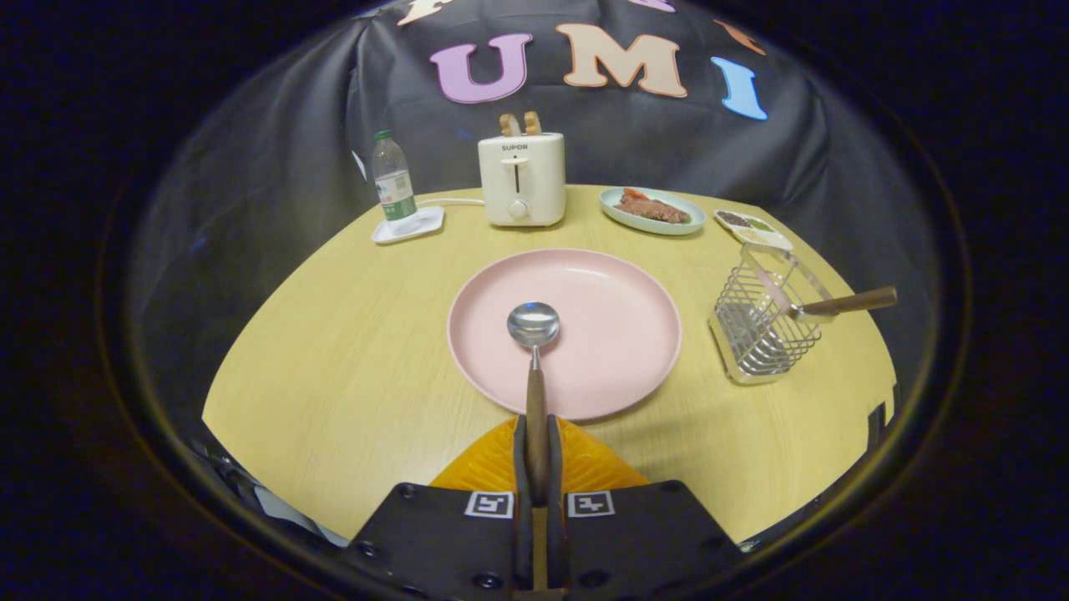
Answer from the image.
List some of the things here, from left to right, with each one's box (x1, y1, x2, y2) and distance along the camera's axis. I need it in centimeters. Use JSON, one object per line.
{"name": "plastic bottle", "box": [372, 129, 418, 235], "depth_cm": 35.0}
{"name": "small white tray", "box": [372, 206, 444, 245], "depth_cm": 48.8}
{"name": "pink plate", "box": [447, 249, 681, 420], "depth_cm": 24.0}
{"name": "white toaster", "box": [479, 133, 565, 226], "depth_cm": 35.6}
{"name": "cooked meat", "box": [617, 189, 690, 224], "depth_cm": 44.1}
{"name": "small white tray", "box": [713, 210, 793, 250], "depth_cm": 40.1}

